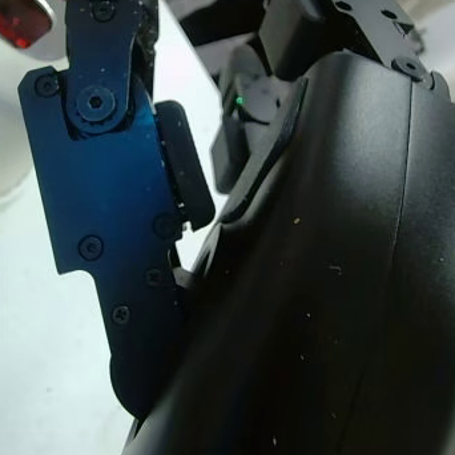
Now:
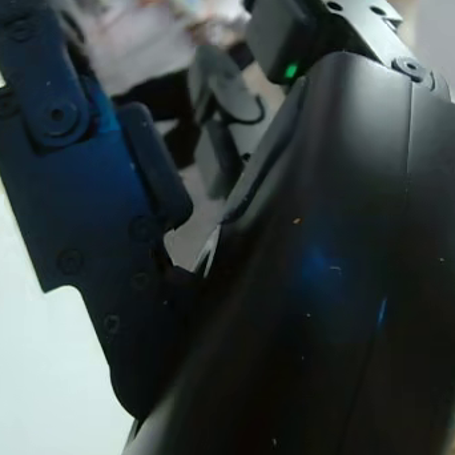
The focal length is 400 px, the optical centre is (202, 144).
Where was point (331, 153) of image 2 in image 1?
on the gripper
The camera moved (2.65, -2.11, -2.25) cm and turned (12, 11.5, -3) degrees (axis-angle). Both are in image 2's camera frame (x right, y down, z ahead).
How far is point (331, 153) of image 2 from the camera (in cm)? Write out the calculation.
Match in image 1: it moves with the camera, so can't triangulate
Depth: about 6.2 cm
